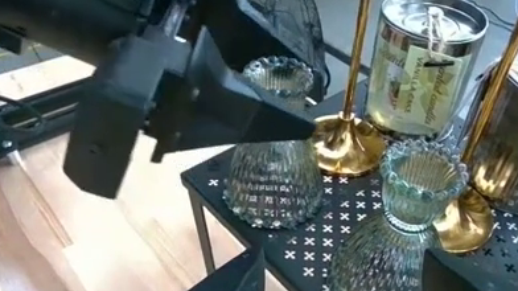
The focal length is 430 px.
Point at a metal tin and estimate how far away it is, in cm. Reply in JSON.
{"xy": [422, 69], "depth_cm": 27.7}
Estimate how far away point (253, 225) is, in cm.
27.7
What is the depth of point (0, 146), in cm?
48.2
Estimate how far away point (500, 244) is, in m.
0.277
